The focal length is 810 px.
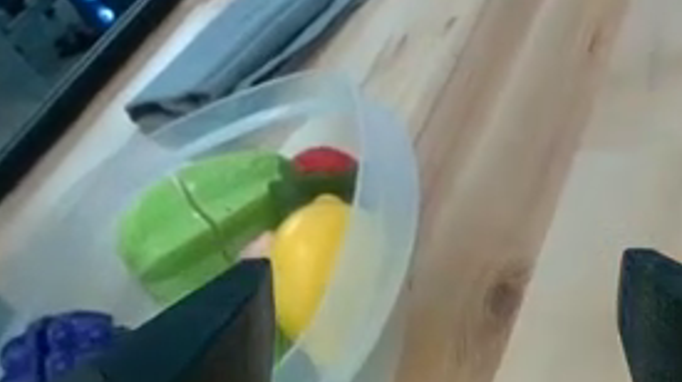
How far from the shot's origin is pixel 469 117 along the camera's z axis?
1.112 ft

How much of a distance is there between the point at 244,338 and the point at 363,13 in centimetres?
39.4

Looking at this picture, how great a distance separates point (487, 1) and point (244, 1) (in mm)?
194

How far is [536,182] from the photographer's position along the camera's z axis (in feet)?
0.954

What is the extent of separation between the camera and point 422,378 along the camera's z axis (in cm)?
25.6

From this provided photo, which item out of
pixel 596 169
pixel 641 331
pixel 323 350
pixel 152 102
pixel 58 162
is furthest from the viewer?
pixel 58 162

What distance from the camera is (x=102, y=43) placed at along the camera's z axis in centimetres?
62.8

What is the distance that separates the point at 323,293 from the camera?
247mm

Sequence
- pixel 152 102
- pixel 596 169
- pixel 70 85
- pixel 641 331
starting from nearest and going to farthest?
pixel 641 331
pixel 596 169
pixel 152 102
pixel 70 85

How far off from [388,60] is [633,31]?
0.130 metres

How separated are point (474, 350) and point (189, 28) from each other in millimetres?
423

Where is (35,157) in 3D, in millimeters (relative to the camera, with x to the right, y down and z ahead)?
(-215, -24, 573)

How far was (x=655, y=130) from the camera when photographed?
27.7 cm

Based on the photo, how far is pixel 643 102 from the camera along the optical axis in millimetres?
290

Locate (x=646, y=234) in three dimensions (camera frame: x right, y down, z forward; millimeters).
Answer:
(96, 13, 249)

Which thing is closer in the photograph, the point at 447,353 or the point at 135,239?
the point at 447,353

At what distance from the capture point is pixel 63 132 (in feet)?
1.915

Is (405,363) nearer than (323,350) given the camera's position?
No

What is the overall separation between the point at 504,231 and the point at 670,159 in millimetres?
61

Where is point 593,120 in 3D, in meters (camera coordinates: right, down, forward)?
(0.095, -0.027, 0.297)

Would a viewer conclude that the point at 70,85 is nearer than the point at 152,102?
No

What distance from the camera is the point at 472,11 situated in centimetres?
40.1
